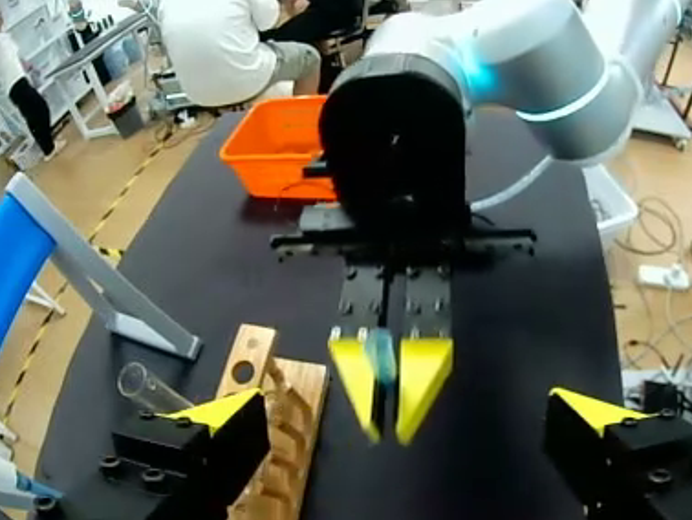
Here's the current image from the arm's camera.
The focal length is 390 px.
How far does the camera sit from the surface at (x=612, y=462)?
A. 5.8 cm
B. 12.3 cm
A

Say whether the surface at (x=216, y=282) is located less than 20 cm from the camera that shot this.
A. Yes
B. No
B

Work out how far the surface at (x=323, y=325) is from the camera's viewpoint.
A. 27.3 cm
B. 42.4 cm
B

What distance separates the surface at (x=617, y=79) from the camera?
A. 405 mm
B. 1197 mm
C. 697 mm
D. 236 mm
D

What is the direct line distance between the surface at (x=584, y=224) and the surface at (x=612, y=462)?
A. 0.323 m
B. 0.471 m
B

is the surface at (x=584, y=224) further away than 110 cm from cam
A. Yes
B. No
B

